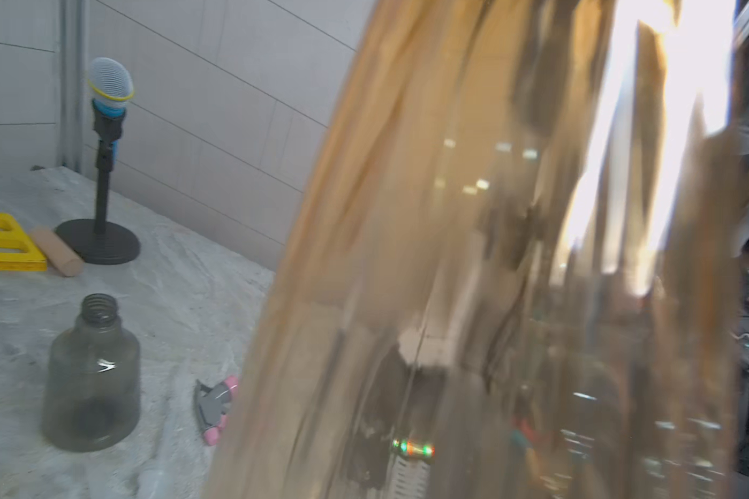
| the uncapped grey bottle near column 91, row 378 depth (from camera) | 14 inches |
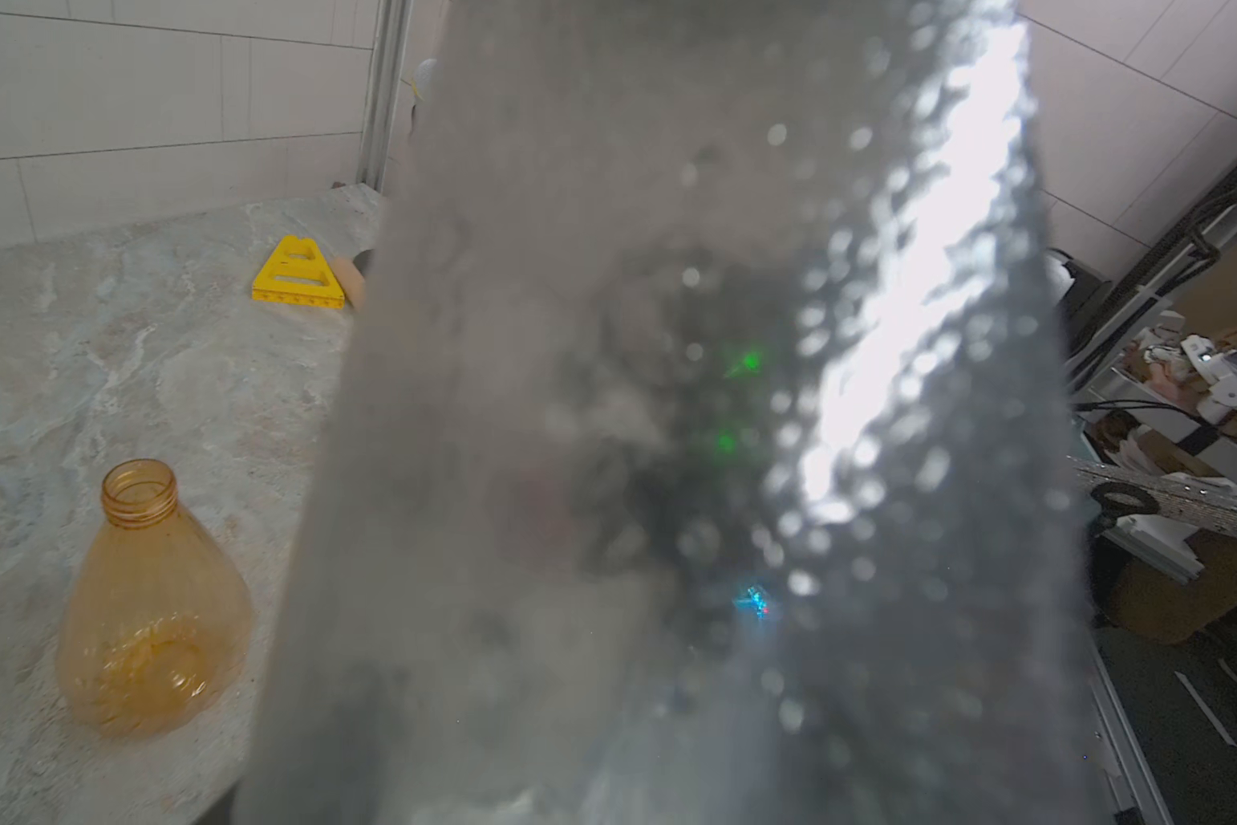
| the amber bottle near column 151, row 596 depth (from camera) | 12 inches |
